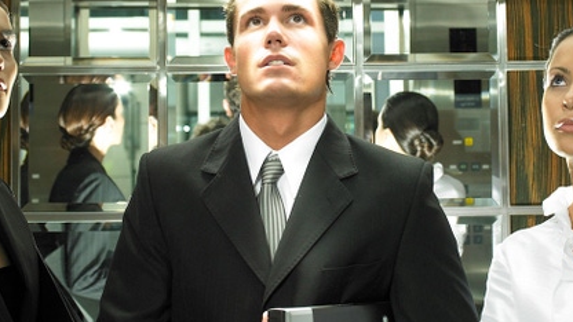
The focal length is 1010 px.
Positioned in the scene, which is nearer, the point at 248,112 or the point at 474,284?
the point at 248,112

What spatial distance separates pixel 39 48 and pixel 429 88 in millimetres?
1561

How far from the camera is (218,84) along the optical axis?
4.05 m

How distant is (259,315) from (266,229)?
186 millimetres

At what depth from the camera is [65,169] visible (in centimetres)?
397

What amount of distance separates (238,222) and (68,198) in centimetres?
209

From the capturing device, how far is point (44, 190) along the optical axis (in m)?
3.97

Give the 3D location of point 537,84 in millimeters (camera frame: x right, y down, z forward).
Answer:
(1003, -304, 4072)

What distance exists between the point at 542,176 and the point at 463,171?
0.31 m

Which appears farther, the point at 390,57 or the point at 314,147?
the point at 390,57

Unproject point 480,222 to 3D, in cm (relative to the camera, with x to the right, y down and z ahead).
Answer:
(77, 25, 405)

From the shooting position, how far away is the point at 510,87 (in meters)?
4.07

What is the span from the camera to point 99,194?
156 inches

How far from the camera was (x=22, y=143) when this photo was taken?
396cm

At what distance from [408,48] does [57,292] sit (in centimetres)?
230

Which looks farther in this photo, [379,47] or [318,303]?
[379,47]

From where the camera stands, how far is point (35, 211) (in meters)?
3.97

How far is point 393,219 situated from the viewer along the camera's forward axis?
6.69 feet

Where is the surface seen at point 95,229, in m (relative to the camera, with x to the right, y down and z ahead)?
(-0.76, 0.27, 3.97)

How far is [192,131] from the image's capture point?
4.01 meters

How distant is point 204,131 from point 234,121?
1.77m
